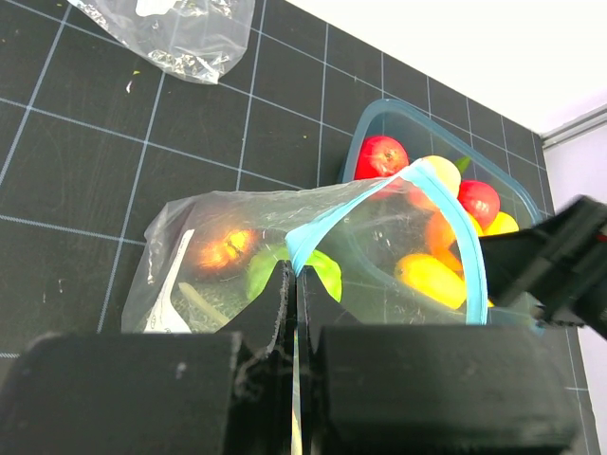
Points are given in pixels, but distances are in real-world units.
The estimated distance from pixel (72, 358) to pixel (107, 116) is 407 millimeters.
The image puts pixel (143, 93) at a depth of 401 millimeters.
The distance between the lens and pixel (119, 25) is 383 millimeters.
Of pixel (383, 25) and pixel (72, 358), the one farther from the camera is pixel (383, 25).
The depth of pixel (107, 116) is 376 millimeters.
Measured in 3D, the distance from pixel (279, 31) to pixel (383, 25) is 190 millimeters.
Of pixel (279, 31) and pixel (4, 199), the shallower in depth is pixel (4, 199).
